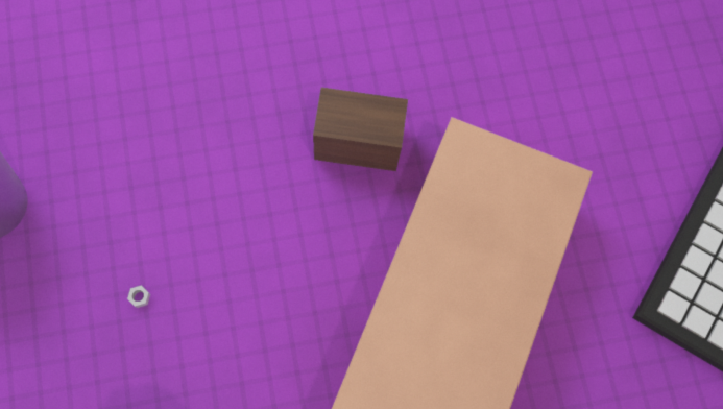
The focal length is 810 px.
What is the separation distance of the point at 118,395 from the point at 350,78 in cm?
28.4

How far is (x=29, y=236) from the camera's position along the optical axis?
57.0cm

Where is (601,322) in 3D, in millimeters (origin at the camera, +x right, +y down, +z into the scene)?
(168, 83, 568)

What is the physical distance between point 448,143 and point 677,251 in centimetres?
18.3

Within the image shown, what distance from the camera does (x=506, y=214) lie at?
0.524 meters

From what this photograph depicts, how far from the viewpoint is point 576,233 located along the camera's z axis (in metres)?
0.587

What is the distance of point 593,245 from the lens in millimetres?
585

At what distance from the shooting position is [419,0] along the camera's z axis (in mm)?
639

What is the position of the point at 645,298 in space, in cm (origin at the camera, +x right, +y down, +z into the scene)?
(19.7, 6.6, 56.5)

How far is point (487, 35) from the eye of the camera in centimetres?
63.2

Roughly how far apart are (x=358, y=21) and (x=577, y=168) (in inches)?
8.27

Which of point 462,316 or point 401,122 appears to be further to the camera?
point 401,122

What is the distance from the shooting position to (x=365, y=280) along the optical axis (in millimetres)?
570

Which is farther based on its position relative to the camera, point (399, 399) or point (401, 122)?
point (401, 122)

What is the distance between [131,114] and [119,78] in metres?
0.031

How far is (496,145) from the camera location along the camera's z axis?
21.19 inches
